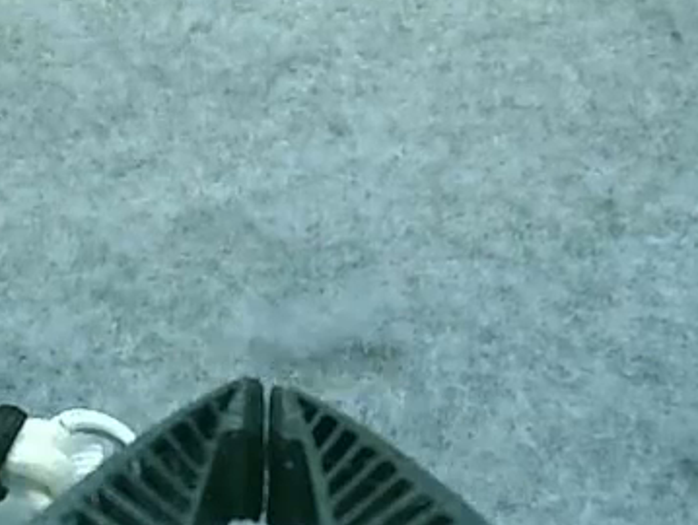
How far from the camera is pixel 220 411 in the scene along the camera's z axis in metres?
0.125

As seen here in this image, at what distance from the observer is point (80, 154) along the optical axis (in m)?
0.220

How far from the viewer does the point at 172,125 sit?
0.750 ft

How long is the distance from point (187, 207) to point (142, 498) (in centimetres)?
12.0

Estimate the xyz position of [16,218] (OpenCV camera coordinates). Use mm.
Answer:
(-80, -10, 208)

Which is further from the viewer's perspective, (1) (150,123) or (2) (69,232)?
(1) (150,123)

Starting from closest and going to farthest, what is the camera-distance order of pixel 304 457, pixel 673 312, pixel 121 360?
pixel 304 457 → pixel 121 360 → pixel 673 312

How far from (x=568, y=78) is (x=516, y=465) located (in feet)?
0.388

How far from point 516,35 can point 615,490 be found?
0.136 m

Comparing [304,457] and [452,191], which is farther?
[452,191]

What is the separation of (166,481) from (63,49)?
16.8 centimetres

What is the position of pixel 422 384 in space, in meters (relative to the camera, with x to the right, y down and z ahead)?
(0.016, 0.027, 0.196)

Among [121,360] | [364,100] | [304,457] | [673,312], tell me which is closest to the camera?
[304,457]

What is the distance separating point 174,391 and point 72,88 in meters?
0.093

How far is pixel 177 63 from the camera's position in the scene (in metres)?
0.241

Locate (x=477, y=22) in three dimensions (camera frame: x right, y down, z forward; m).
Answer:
(0.038, -0.072, 0.261)

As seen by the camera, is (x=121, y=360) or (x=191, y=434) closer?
(x=191, y=434)

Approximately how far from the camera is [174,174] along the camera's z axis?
0.220m

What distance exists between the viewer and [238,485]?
0.119m

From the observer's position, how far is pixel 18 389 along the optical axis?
0.186 m

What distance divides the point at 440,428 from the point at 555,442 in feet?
0.082

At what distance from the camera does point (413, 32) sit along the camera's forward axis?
256mm

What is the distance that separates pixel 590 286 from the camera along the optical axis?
214mm
